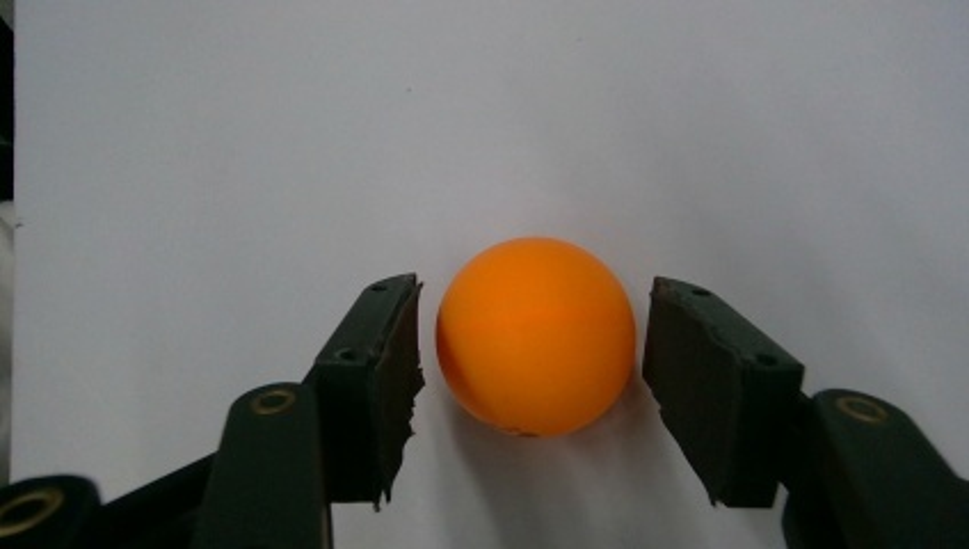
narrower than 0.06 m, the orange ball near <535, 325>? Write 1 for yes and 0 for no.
1
